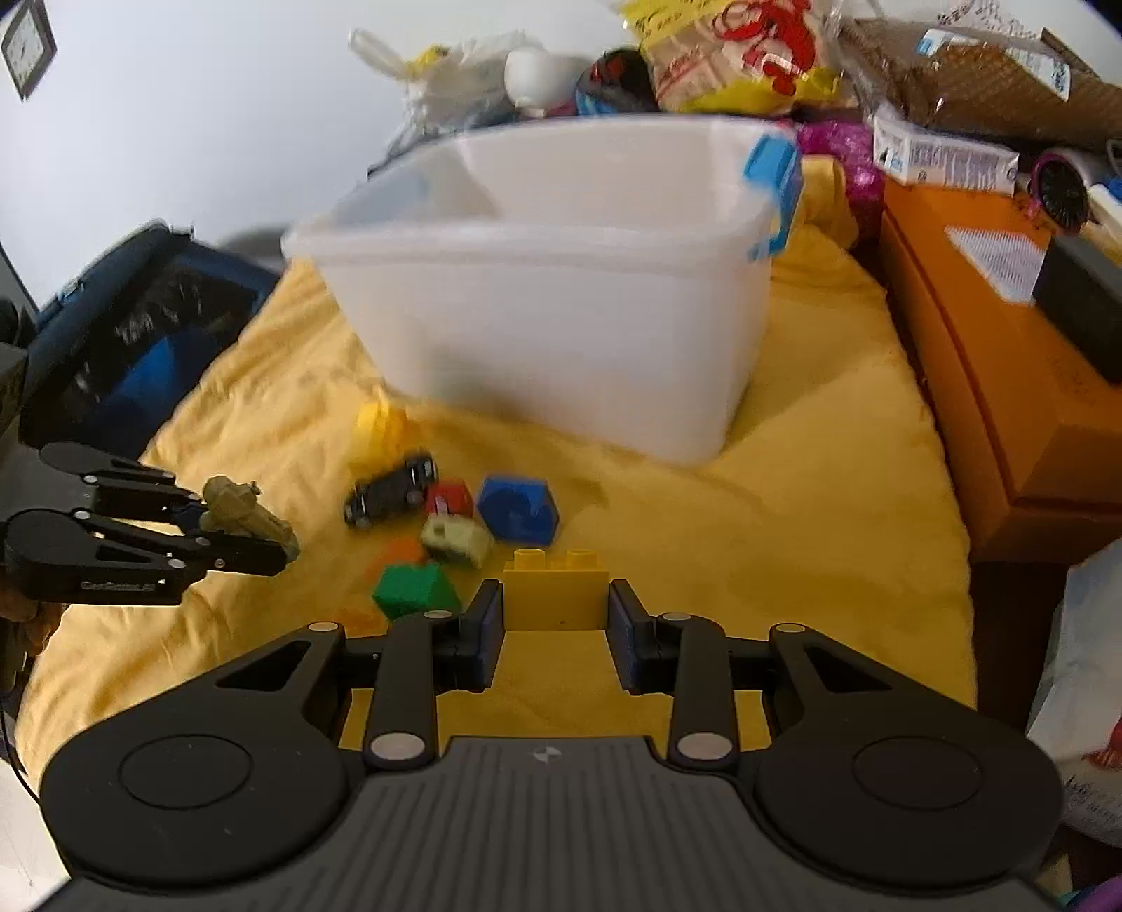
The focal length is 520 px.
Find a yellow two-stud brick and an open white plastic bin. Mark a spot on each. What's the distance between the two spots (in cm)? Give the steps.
Yellow two-stud brick: pixel (555, 586), depth ~ 13.7 cm
Open white plastic bin: pixel (561, 309), depth ~ 22.1 cm
Gap across the image ~ 10.2 cm
Depth gap = 22.1 - 13.7 = 8.4 cm
Total distance = sqrt(gap across the image**2 + depth gap**2) = sqrt(10.2**2 + 8.4**2) = 13.2 cm
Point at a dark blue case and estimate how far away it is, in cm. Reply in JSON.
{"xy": [141, 329], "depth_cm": 56.7}
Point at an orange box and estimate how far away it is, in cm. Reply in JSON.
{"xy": [995, 365], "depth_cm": 18.7}
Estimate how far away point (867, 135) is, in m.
0.36
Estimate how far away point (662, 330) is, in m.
0.20
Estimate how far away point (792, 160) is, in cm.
19.6
